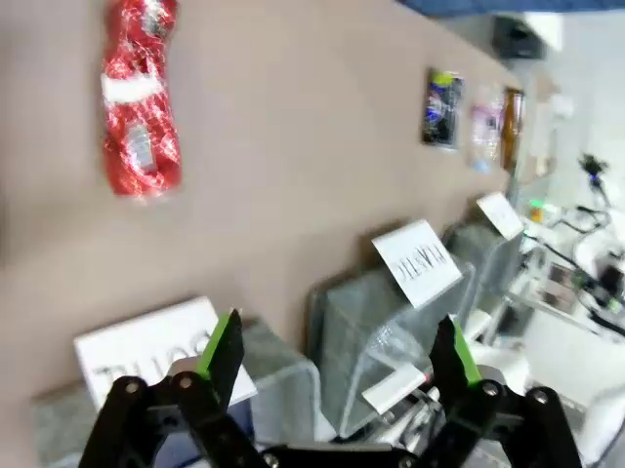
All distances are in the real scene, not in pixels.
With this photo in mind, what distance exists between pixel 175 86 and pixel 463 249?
0.565m

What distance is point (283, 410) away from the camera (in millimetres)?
410

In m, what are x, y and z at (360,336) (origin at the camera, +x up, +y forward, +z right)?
(-0.108, 0.379, 0.053)

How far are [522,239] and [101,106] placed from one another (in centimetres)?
88.9

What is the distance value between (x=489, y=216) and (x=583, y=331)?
115.84 inches

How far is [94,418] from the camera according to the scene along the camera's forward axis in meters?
0.225

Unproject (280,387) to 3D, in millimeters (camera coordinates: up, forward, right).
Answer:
(-178, 399, -38)

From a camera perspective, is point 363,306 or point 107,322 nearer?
point 107,322

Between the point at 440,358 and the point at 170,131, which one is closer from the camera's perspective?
the point at 440,358

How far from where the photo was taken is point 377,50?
37.0 centimetres

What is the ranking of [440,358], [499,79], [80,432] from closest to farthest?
[440,358] < [80,432] < [499,79]

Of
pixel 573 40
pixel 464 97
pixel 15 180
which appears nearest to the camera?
pixel 15 180

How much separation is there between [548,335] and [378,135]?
3377 millimetres

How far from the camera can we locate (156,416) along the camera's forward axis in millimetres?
93

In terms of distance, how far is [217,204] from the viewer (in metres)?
0.307

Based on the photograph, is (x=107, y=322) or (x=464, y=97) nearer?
(x=107, y=322)

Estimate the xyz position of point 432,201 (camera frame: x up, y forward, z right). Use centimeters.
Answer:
(6.4, 57.2, 20.2)

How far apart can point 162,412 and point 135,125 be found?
0.564ft

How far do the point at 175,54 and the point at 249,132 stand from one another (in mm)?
98

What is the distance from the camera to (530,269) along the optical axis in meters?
2.211

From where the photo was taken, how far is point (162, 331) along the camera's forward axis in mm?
280

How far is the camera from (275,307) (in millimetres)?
405

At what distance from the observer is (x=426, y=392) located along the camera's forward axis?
3.947 feet
